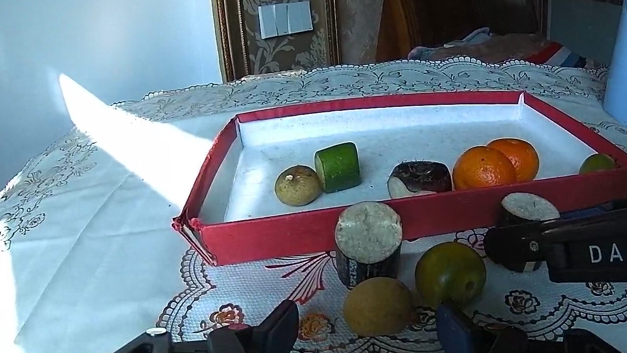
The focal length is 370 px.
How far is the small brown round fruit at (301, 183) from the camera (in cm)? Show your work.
Real span ≈ 3.0 cm
Opposite edges: (277, 196), (317, 176)
Span in pixels = √((317 - 277)² + (196 - 176)²) = 45 px
Distance = focal length × real span / span in pixels = 370 × 3.0 / 45 = 24.7 cm
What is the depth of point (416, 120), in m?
0.370
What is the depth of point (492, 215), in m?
0.219
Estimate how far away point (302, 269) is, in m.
0.205
